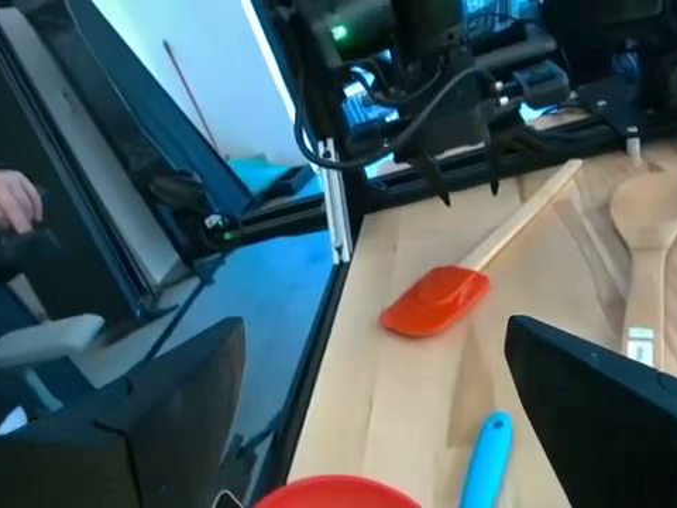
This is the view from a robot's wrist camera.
would 8 in of forward travel leave the gripper short of the wooden spoon
Format: JSON
Answer:
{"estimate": true}
At what distance from the camera does the pale wooden handle at (x=498, y=239) appear? (in inches) Format: JSON
Answer:
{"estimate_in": 16.7}
How far does the wooden utensil at (x=449, y=289) sit from the gripper fingertips? (in inches) Format: JSON
Answer:
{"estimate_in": 11.0}
How big is the sideways gap from the hand to the pale wooden handle at (x=498, y=239), and which way? (in inches) Format: JSON Positive means right.
Answer:
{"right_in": 5.4}
